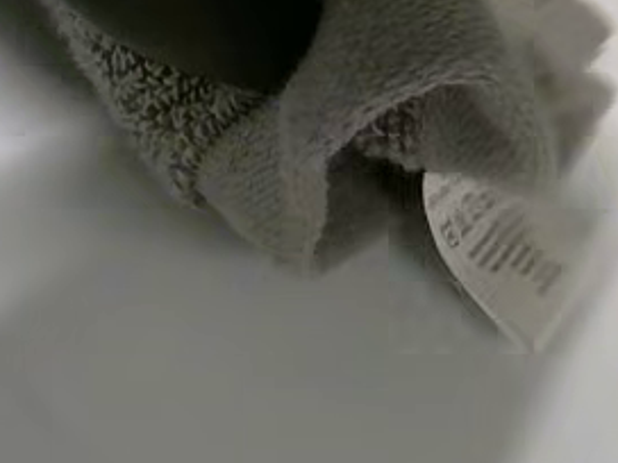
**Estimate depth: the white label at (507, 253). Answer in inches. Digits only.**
12.7

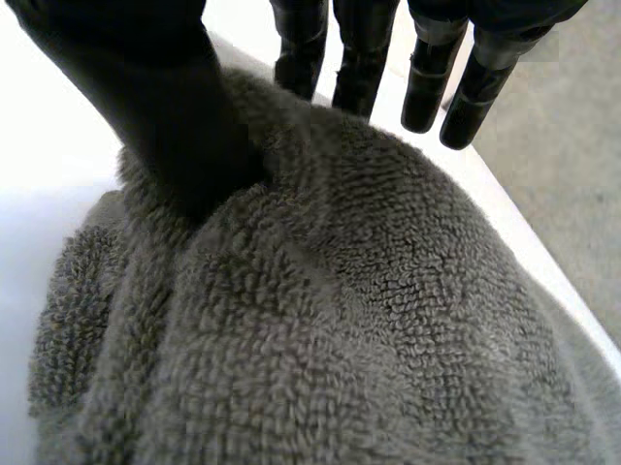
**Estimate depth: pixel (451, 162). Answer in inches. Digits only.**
22.8

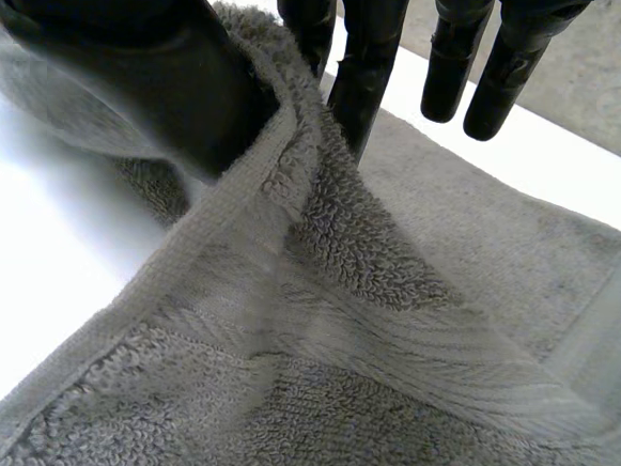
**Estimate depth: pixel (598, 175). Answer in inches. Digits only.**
19.7

